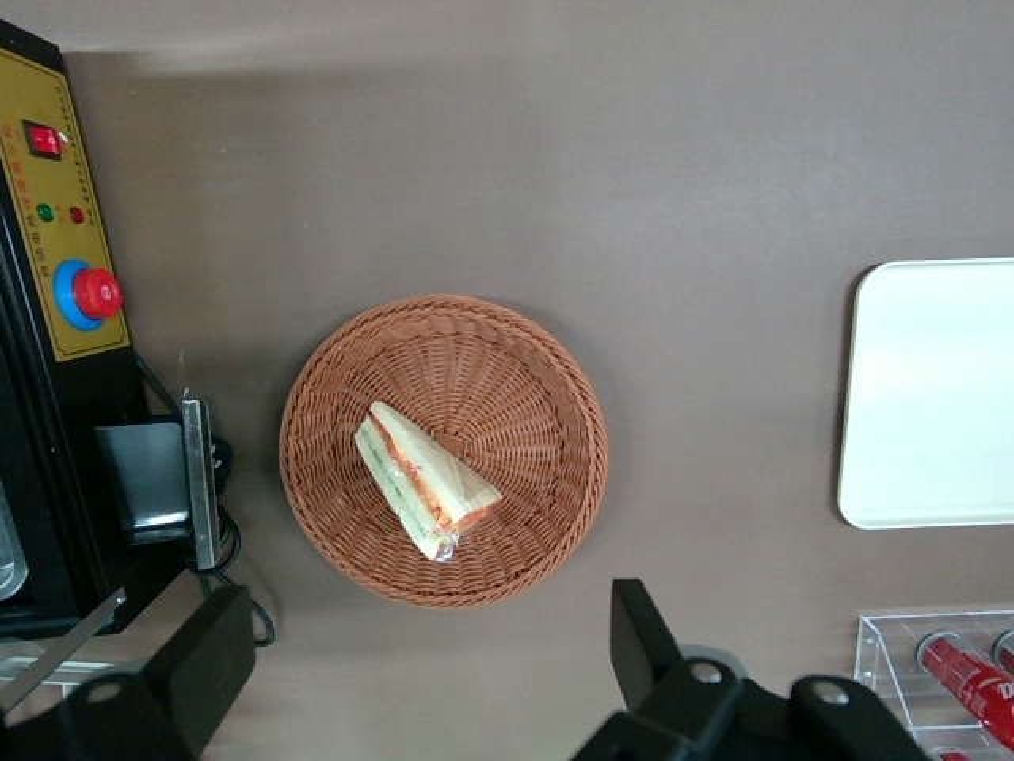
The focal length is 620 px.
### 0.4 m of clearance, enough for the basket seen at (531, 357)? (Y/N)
Y

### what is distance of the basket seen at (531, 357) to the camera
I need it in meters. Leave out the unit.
0.554

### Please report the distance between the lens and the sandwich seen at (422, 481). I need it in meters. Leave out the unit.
0.513

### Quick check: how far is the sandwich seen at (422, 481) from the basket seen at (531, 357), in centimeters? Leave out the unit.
14.6

